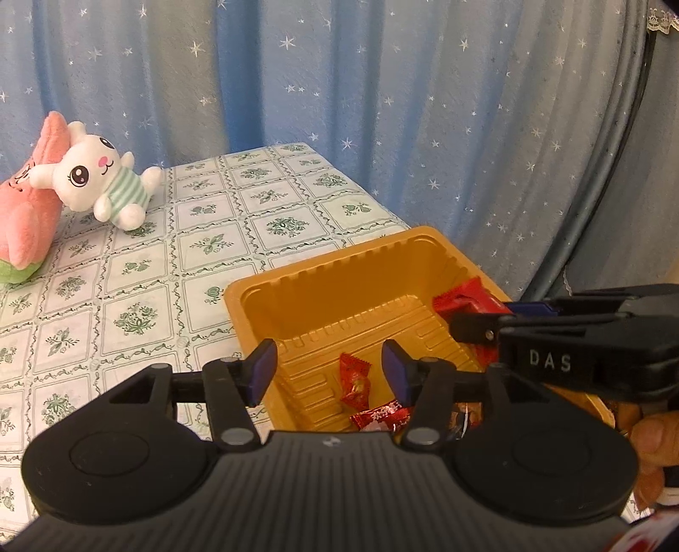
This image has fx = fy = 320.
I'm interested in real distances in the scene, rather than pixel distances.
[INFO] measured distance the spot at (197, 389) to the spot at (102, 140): 0.425m
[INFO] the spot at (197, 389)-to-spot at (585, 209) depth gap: 0.712m
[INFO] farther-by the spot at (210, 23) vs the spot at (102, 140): 0.065m
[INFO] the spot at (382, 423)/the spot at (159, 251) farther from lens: the spot at (159, 251)
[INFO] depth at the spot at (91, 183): 0.311m
